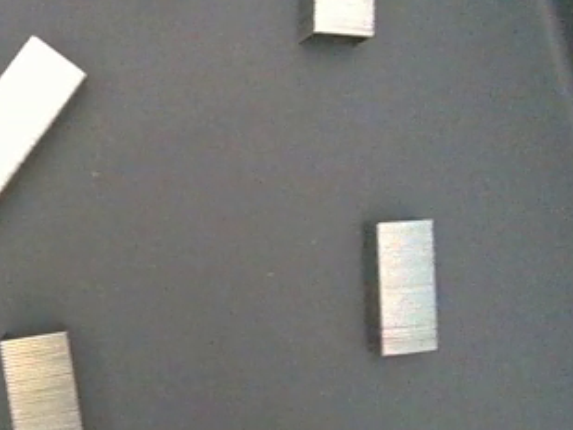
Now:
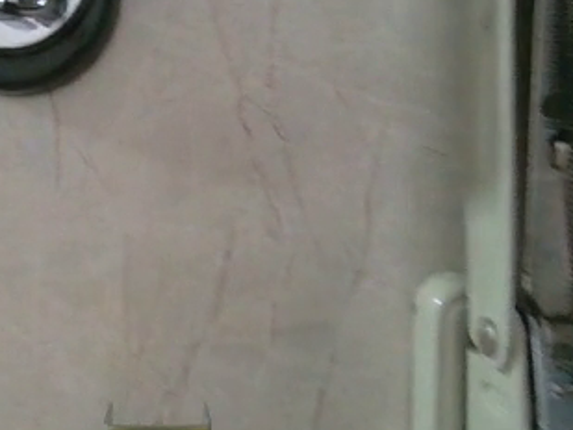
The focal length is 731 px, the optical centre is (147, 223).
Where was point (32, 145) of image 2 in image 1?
out of view
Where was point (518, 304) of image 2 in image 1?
out of view
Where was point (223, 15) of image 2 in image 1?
out of view
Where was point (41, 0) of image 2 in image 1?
out of view
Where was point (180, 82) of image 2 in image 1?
out of view
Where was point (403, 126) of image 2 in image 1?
out of view
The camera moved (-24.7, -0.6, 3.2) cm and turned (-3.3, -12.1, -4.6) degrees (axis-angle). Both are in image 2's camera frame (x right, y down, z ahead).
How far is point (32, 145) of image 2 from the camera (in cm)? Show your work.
Same point in image 1: out of view, so can't triangulate
Depth ~ 13.7 cm
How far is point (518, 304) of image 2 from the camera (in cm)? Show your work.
Same point in image 1: out of view, so can't triangulate
Depth ~ 10.8 cm
